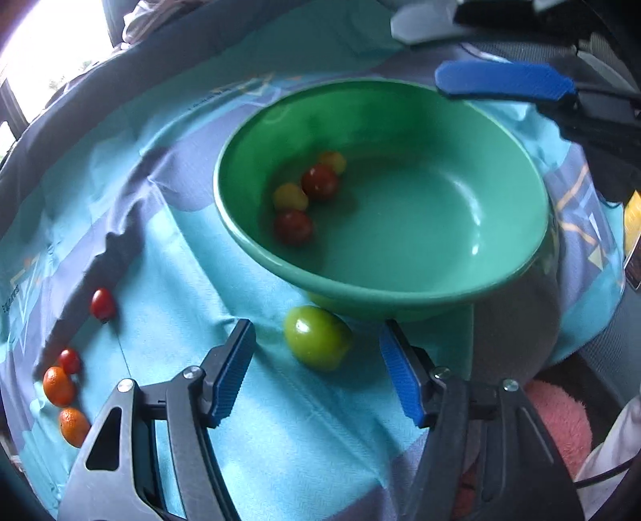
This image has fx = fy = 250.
Which one is closer to the lens, the striped cloth at [168, 249] or the green apple at [318, 338], in this image?
green apple

When you look at this photo, can you tell me which of the two, the green bowl at [500, 257] or the spot at pixel [452, 207], is positioned farther away from the camera that took it?
spot at pixel [452, 207]

Which of these two is further from the camera: the spot at pixel [424, 421], the spot at pixel [278, 399]?
spot at pixel [278, 399]

i need the depth for the spot at pixel [481, 131]
In inches, please. Digits only.
5.6

Looking at this photo, what's the depth of the spot at pixel [230, 203]? In inches, please. Digits only.
4.9

What's the depth to the spot at pixel [514, 249]? In inches, please. Digits only.
4.3

Quick one: depth of the spot at pixel [383, 223]? In inches, please. Digits only.
7.2

